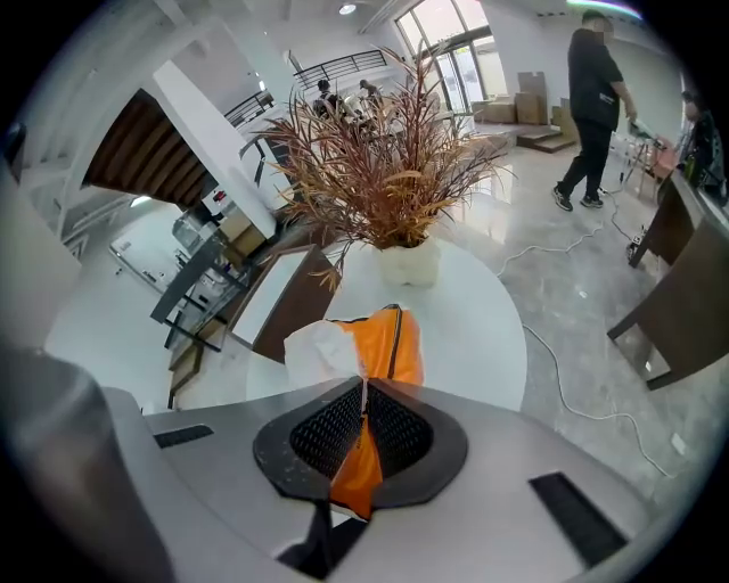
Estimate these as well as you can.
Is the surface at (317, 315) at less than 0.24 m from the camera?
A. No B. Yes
A.

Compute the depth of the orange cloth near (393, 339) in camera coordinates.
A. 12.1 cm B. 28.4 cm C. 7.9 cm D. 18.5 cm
A.

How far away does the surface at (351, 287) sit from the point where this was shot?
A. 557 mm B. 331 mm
B.

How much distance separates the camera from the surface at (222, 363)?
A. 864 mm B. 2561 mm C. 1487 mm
C.

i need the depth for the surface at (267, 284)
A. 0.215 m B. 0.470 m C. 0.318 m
C.

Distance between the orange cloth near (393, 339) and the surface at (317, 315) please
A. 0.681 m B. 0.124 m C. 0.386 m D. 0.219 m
D.

